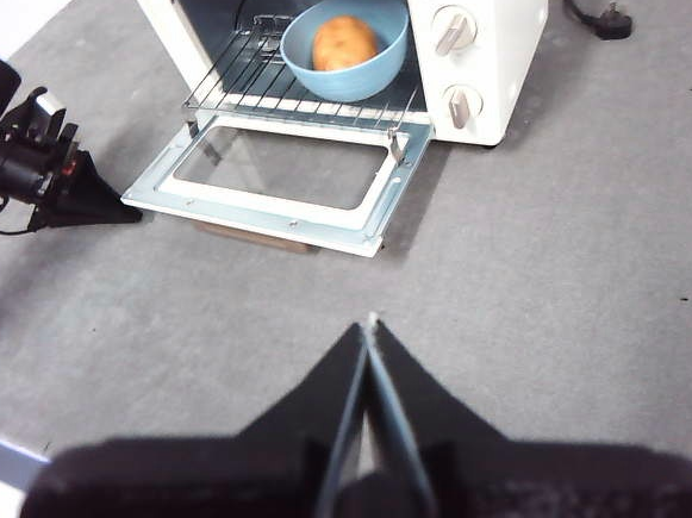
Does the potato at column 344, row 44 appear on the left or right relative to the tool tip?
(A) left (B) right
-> (A)
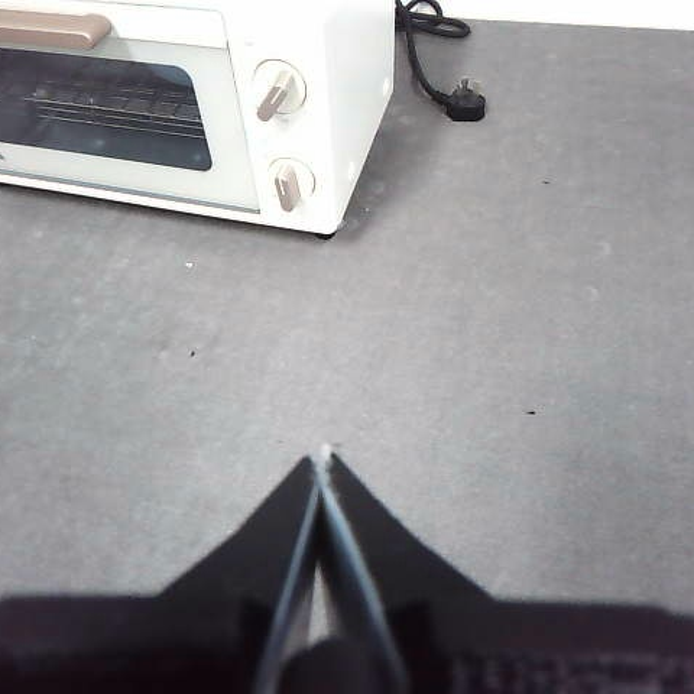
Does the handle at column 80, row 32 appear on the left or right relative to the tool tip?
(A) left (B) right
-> (A)
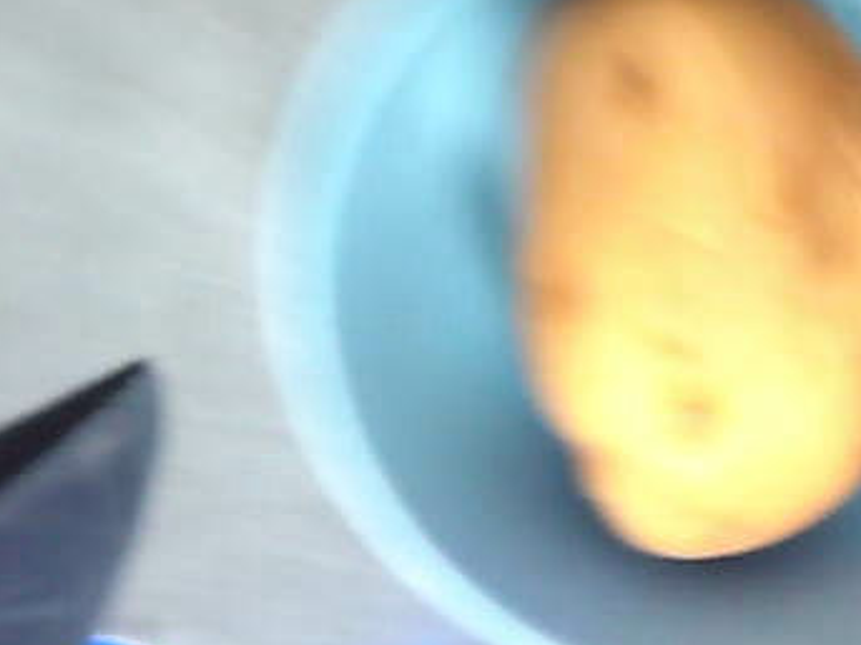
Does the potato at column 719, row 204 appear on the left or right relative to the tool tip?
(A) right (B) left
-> (A)
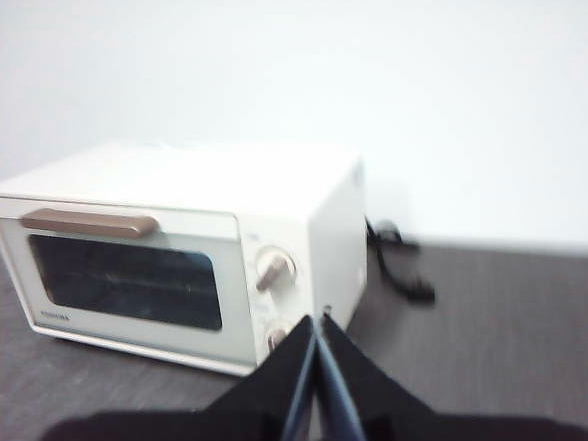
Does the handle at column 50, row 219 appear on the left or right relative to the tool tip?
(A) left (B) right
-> (A)
